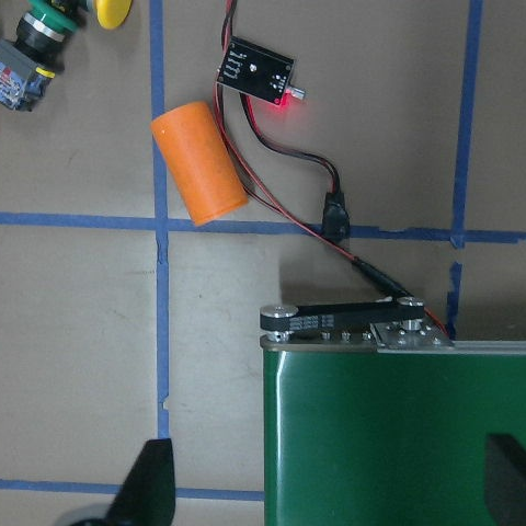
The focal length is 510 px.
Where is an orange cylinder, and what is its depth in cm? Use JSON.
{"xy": [191, 145], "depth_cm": 36.0}
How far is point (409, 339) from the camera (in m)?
0.368
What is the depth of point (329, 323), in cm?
35.9
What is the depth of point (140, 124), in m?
0.399
